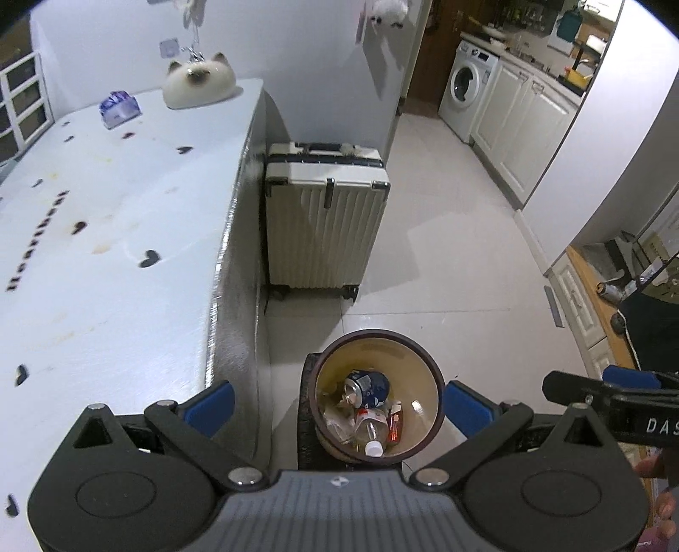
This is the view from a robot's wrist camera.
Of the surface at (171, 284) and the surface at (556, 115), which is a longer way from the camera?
the surface at (556, 115)
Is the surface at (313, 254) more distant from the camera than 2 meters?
no
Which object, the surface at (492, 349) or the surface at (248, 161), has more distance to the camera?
the surface at (492, 349)
